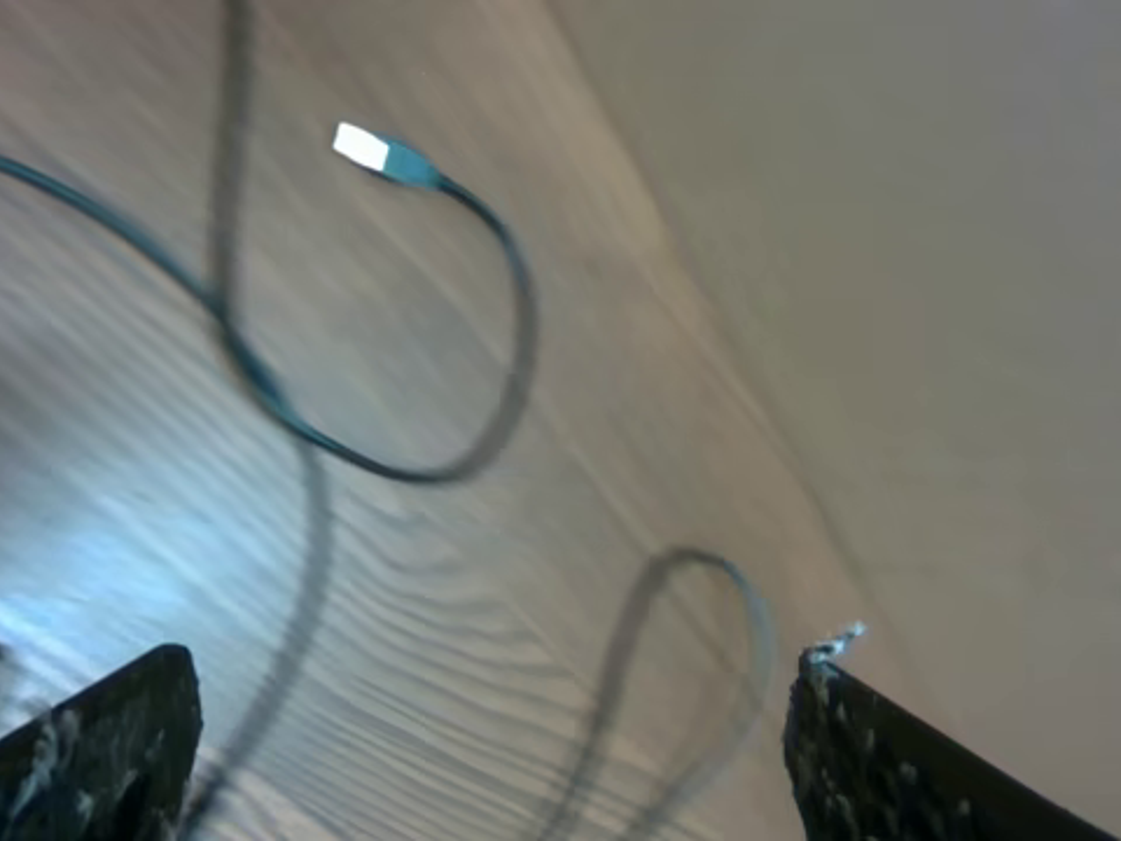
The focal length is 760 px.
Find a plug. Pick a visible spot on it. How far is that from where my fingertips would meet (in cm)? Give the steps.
Where the fingertips would meet: pixel (494, 691), depth ≈ 9.5 cm
Plug: pixel (377, 153), depth ≈ 32.8 cm
Forward = object depth − fingertip depth = 32.8 − 9.5 = 23.3 cm
Right of the fingertips ≈ -5.3 cm
Down from the fingertips ≈ -15.0 cm
Total distance = √(forward² + right² + down²) = √(23.3² + (-5.3)² + (-15.0)²) = 28.2 cm
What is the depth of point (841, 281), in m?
0.450
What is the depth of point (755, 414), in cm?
53.7
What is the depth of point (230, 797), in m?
0.281
